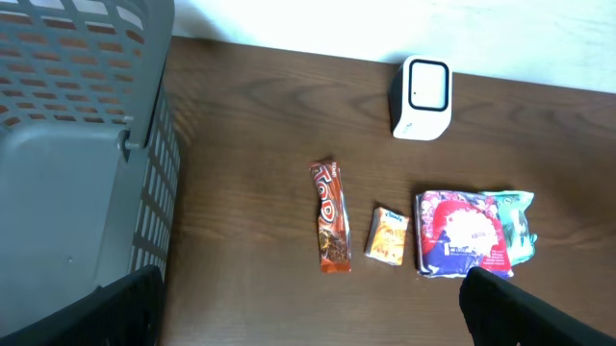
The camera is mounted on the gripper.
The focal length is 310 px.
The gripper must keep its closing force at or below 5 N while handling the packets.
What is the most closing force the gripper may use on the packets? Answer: 5 N
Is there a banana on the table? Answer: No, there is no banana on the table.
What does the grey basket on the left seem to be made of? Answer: It seems to be made of plastic.
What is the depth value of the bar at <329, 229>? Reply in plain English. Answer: 45.6 centimetres.
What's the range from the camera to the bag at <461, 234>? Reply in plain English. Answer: Around 44.6 centimetres.
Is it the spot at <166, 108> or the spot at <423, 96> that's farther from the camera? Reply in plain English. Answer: That's the spot at <423, 96>.
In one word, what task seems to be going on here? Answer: Sorting
